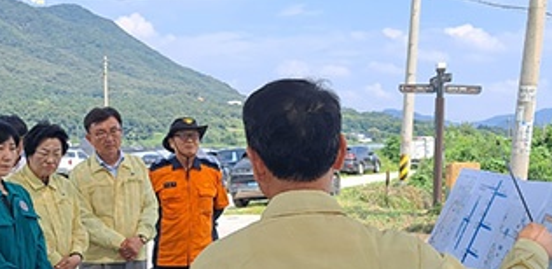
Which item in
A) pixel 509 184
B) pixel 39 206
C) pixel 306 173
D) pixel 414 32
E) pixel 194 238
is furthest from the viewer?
pixel 414 32

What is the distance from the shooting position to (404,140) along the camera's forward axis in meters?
20.5

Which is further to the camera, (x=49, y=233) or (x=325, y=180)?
(x=49, y=233)

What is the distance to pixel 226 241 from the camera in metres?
1.52

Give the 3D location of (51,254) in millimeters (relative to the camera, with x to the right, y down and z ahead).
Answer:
(-1237, 661, 4129)

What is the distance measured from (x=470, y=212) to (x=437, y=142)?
38.1ft

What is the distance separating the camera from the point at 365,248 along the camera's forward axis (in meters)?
1.46

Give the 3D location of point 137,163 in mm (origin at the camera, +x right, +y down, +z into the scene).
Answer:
(-887, 186, 4818)

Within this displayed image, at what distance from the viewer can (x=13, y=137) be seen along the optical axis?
3667 millimetres

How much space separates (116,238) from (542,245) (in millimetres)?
3165

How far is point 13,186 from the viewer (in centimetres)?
369

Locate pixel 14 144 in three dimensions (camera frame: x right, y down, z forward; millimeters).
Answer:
(-1264, 48, 3656)

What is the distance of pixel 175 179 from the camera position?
4979 mm

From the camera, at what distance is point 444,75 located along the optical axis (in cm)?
1309

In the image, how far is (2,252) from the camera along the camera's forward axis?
3.52 metres

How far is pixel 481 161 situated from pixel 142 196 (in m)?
14.3

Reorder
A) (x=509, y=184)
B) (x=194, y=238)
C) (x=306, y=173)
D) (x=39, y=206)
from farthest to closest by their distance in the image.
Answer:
1. (x=194, y=238)
2. (x=39, y=206)
3. (x=509, y=184)
4. (x=306, y=173)

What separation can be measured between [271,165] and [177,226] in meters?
3.48

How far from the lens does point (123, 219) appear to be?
4.61m

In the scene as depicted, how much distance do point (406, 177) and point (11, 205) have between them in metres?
15.6

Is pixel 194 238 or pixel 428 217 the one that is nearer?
pixel 194 238

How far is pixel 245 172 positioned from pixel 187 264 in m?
12.3

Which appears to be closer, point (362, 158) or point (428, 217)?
point (428, 217)
